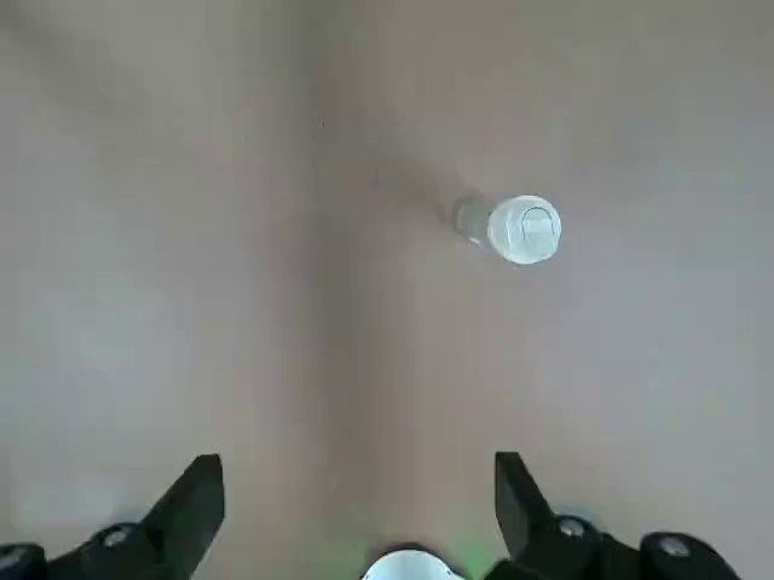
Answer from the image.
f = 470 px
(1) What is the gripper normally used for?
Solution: Grasping and holding objects.
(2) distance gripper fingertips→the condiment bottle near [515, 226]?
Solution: Approx. 28.9 cm.
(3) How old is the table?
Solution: Can't tell from the photo.
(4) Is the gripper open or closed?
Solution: It's open.
